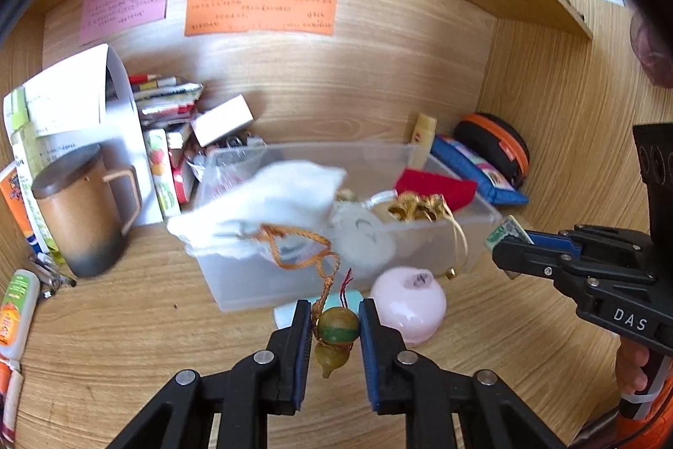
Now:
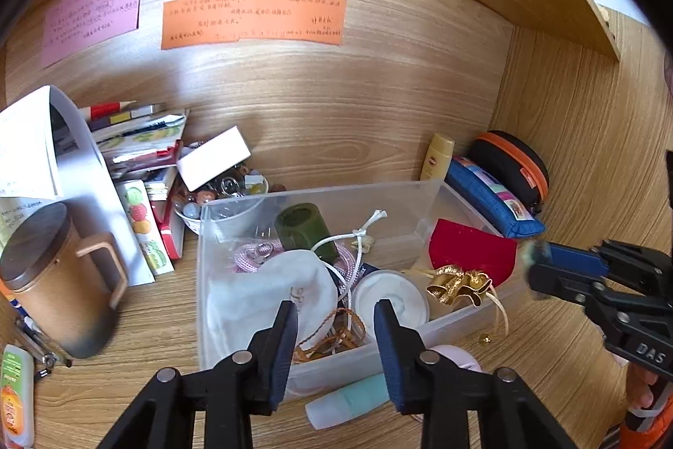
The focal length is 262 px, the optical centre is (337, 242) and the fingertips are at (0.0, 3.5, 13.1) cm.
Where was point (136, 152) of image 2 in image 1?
[162, 106]
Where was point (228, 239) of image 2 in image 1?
[229, 186]
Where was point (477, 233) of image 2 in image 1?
[439, 177]
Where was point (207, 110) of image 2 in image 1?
[220, 86]
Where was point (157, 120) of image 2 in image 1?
[179, 87]
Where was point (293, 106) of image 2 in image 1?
[291, 86]
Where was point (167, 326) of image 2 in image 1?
[168, 251]
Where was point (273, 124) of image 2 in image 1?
[274, 100]
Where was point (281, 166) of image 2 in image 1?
[280, 136]
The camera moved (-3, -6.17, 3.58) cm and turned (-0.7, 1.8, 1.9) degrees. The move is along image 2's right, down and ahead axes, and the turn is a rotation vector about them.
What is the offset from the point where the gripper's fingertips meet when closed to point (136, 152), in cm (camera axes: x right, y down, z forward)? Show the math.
In image 1: (162, 106)
Lens distortion: too large to triangulate
Depth ~ 14.9 cm
Right of the camera ~ -15.4 cm
Down from the camera ~ -6.9 cm
Offset = (right, down, depth) - fingertips = (-15.4, -6.9, 14.9) - (0.0, 3.5, 13.1) = (-15.4, -10.4, 1.8) cm
Between the fingers? no
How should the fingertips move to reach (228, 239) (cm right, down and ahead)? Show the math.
In image 1: (229, 186)
Lens distortion: too large to triangulate
Depth ~ 24.6 cm
Right of the camera ~ -10.9 cm
Down from the camera ~ -0.3 cm
Offset = (right, down, depth) - fingertips = (-10.9, -0.3, 24.6) - (0.0, 3.5, 13.1) = (-10.9, -3.8, 11.5) cm
Between the fingers? no
